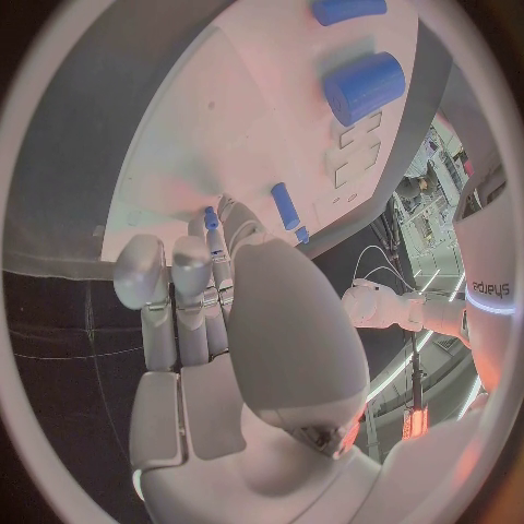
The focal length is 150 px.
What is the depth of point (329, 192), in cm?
20.9
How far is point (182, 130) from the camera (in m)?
0.076
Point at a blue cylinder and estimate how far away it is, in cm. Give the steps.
Position in the image: (288, 213)
Edges: (277, 185), (293, 227)
Size in pixels = √((293 − 277)² + (227 − 185)²) = 45 px
True size ≈ 4.0 cm
Depth = focal length × true size ÷ size in pixels = 150 × 4.0 ÷ 45 = 13.3 cm
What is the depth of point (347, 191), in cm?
22.3
